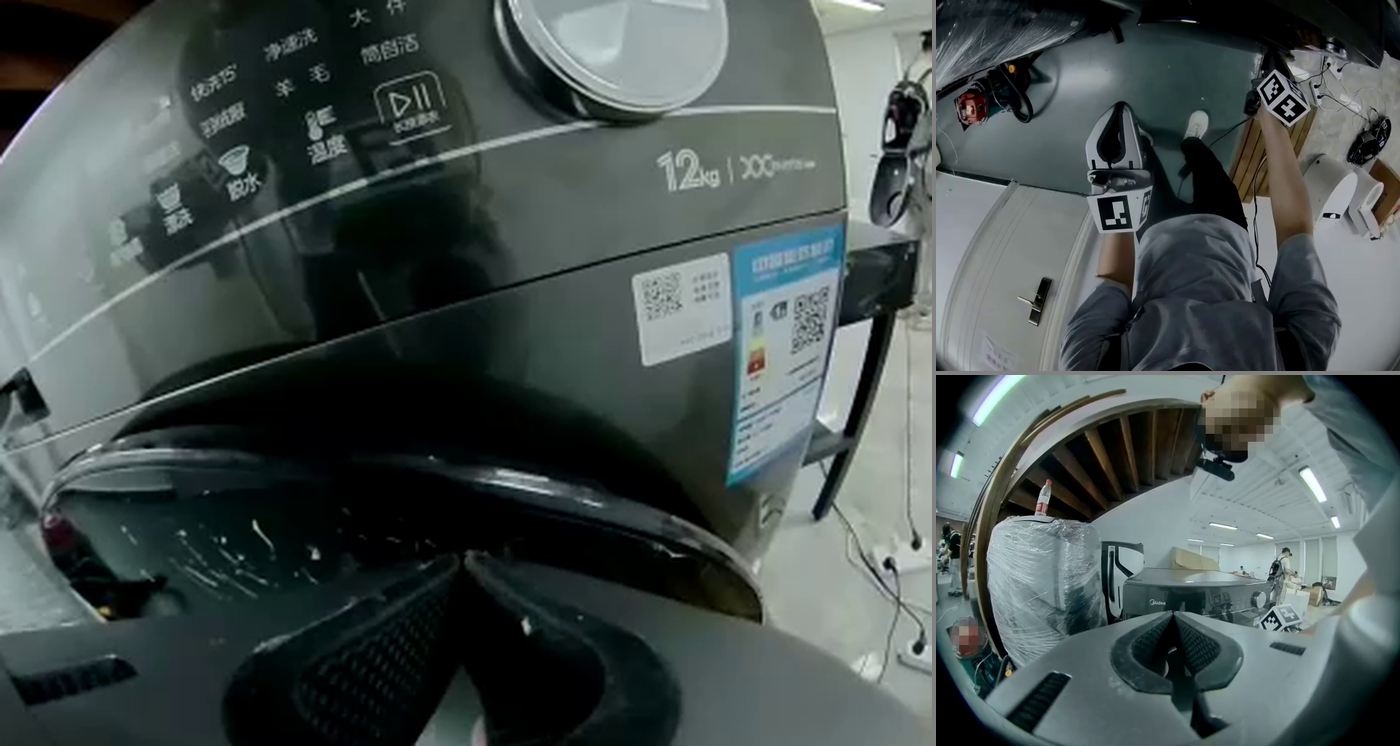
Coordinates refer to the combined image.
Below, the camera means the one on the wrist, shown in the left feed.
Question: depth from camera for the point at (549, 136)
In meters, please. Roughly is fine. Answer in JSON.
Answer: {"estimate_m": 0.09}

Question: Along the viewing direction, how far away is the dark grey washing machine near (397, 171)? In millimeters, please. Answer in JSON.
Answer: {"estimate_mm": 94}

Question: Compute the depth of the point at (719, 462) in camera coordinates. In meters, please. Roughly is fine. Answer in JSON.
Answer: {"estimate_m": 0.15}

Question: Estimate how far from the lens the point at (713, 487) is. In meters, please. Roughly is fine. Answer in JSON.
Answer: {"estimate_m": 0.15}

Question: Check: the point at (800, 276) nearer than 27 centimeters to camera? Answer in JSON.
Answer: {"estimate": true}

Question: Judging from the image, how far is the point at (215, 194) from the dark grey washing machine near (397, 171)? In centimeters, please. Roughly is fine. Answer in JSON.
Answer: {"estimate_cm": 6}

